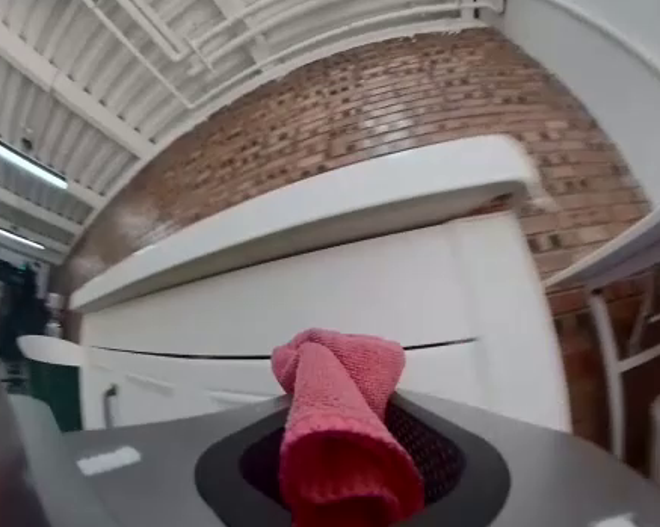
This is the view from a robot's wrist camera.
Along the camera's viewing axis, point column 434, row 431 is 5.9 centimetres out.
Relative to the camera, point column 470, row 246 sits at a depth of 15.1 centimetres.
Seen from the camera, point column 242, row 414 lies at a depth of 7.5 centimetres.
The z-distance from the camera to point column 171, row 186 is 149.7 centimetres.
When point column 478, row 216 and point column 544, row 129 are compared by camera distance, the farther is point column 544, row 129.
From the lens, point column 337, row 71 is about 115.3 centimetres away.
